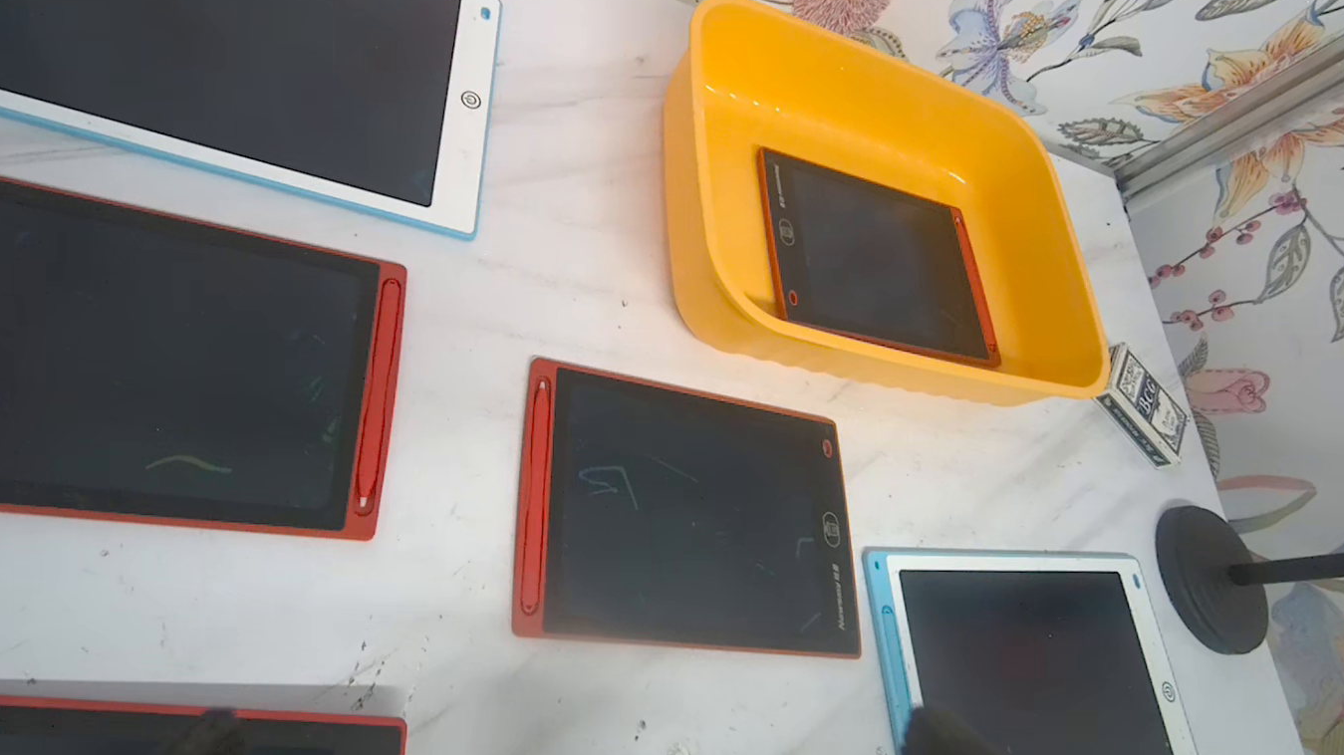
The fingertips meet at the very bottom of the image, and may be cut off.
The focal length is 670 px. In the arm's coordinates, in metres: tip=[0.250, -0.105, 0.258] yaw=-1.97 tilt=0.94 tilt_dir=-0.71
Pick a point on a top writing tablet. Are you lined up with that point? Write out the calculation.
Top writing tablet: at (683, 493)
Spot straight below the gripper: (369, 702)
Offset right in the image ≈ 0.167 m
Offset up in the image ≈ 0.103 m
Image right, in the arm's axes = (cos(yaw), sin(yaw)) = (cos(-1.97), sin(-1.97)) = (-0.389, -0.921)
Image up, in the arm's axes = (-sin(yaw), cos(yaw)) = (0.921, -0.389)
Move = offset right · image right + offset up · image up = 0.167 · (-0.389, -0.921) + 0.103 · (0.921, -0.389) = (0.030, -0.194) m
Target = tip + move = (0.250, -0.105) + (0.030, -0.194) = (0.280, -0.299) m
Length of the move = √(0.030² + (-0.194)²) = 0.196 m
Lined up (within 0.02 m)? 0.196 ≥ 0.02, so no
